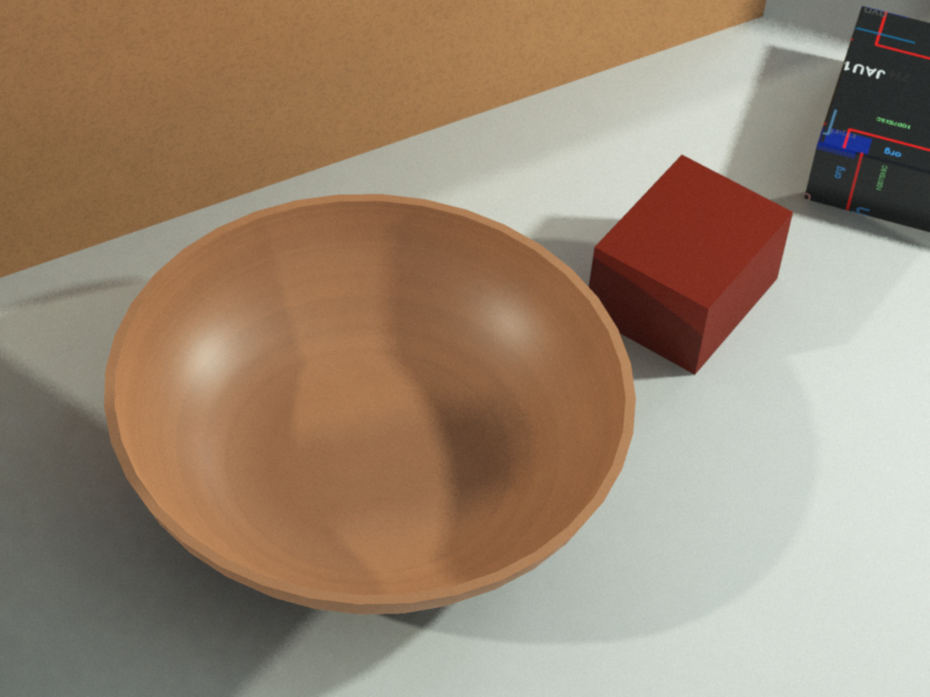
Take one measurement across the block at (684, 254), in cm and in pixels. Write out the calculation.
Actual span ≈ 5.1 cm
Edge pixels: (630, 208), (750, 310)
Span in pixels = √((750 − 630)² + (310 − 208)²) = 157 px
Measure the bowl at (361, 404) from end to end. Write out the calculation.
Actual span ≈ 15.2 cm
Edge pixels: (104, 404), (635, 404)
Span in pixels = 635 − 104 = 531 px
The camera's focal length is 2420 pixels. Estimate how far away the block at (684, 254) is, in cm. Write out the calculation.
Depth = focal length × actual span ÷ span in pixels = 2420 × 5.1 ÷ 157 = 78.6 cm
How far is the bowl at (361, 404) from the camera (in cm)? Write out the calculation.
Depth = focal length × actual span ÷ span in pixels = 2420 × 15.2 ÷ 531 = 69.3 cm
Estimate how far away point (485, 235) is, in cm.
74.5
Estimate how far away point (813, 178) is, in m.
0.80
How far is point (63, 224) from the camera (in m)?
0.77
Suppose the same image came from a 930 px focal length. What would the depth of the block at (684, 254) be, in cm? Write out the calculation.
Depth = focal length × actual span ÷ span in pixels = 930 × 5.1 ÷ 157 = 30.2 cm
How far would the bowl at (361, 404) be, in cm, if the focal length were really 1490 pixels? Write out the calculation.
Depth = focal length × actual span ÷ span in pixels = 1490 × 15.2 ÷ 531 = 42.7 cm
